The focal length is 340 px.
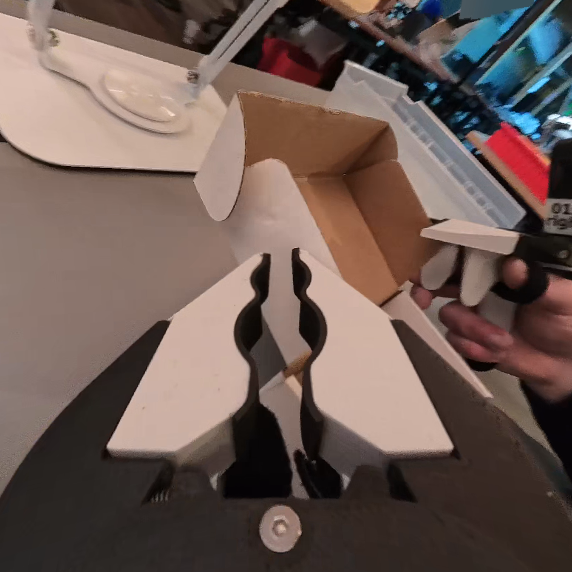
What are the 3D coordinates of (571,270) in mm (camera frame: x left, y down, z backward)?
(-234, -12, -284)

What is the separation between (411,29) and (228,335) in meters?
3.887

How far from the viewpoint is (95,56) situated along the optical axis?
0.306m

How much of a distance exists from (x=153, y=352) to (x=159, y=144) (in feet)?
0.846

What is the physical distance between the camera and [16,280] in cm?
17.1

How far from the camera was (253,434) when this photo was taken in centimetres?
19.0

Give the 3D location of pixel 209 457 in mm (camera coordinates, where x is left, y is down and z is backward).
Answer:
(15, 34, -67)

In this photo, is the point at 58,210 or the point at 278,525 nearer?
the point at 278,525

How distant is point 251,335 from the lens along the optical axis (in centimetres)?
10.3

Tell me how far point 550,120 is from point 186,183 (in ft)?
12.578

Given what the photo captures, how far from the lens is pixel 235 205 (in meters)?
0.154

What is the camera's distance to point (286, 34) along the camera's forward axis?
10.010ft

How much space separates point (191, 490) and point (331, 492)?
162 millimetres

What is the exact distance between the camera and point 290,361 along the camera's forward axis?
0.553 feet

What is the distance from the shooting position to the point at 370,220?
0.268m

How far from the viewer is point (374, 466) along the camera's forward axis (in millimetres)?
62

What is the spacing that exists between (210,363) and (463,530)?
0.057 meters

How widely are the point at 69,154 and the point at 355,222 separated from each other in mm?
205

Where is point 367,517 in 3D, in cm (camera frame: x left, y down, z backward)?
(-1.2, 3.4, -5.0)
